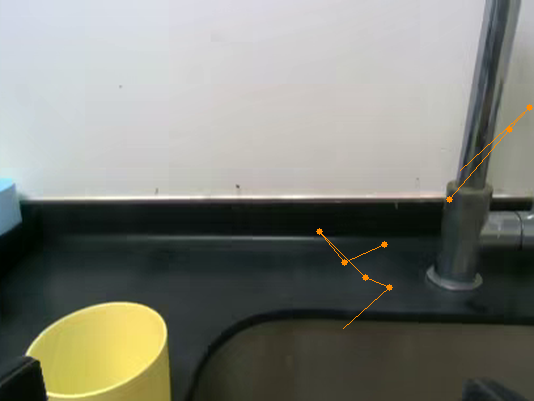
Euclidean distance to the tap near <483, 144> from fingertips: 33.0 cm.
